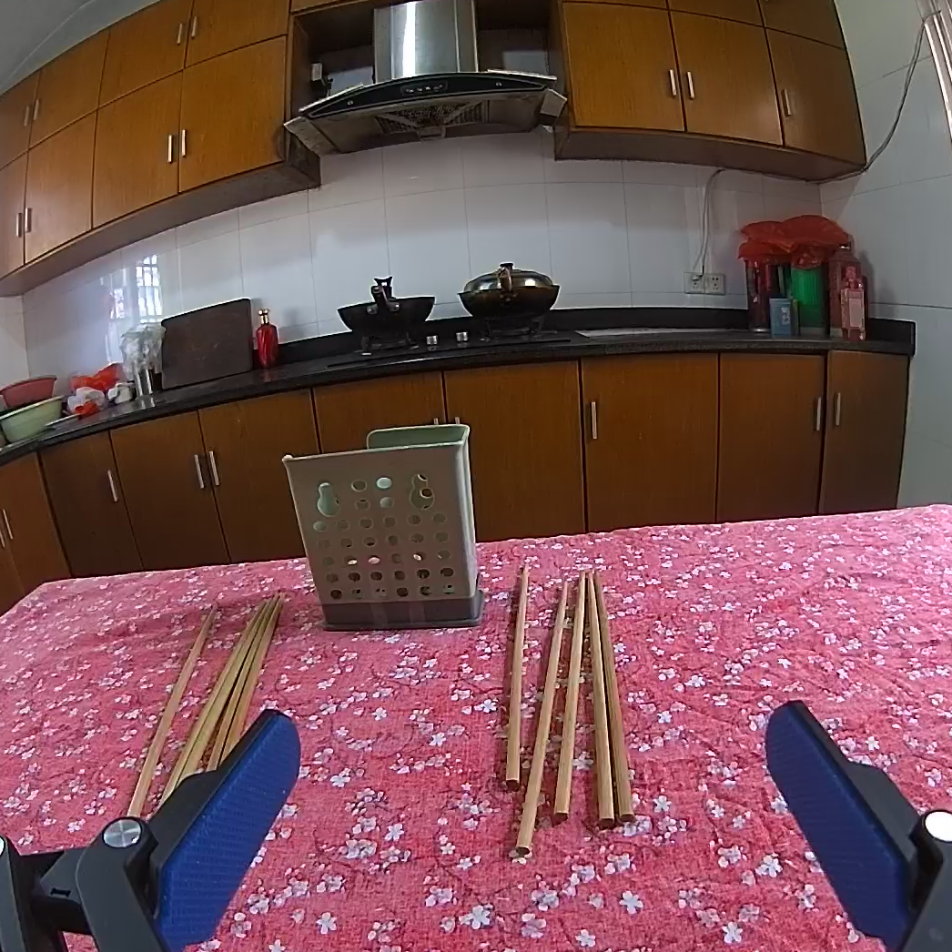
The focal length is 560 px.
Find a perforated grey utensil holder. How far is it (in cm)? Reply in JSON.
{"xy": [386, 514], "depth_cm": 38.1}
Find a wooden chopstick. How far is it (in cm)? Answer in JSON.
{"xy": [558, 633], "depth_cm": 38.7}
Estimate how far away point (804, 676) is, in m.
0.324
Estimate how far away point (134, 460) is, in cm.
143.0
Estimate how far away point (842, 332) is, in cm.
160.9
